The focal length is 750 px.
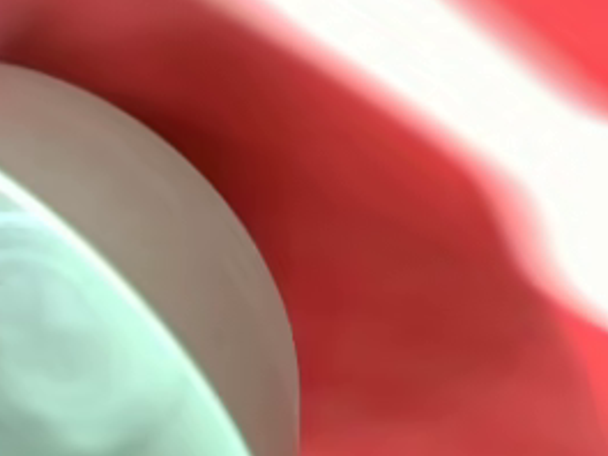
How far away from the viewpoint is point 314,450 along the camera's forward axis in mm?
150

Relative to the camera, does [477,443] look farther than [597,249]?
Yes

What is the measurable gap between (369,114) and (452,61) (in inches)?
0.63

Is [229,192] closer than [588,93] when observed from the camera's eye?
No

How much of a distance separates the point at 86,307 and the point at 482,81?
0.263 ft

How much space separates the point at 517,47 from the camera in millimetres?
109

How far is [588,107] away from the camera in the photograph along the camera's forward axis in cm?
10.9

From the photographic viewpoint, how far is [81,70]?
0.131 m

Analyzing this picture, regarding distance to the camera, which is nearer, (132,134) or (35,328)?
(132,134)

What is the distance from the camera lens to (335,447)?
0.486ft

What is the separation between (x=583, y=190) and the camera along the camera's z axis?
112 millimetres

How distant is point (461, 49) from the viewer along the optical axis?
10.9 centimetres

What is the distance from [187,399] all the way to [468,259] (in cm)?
5.8

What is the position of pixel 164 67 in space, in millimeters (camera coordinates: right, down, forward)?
(-23, -27, 126)

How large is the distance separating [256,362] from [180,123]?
5.0 cm

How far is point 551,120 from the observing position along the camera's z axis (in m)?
0.109

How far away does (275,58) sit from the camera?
12.0 cm

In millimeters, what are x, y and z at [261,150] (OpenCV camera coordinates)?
(-7, -13, 127)

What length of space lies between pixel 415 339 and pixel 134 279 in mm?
65

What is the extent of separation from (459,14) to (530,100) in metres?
0.016

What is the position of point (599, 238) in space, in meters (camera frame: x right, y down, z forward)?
(0.045, 0.002, 0.115)
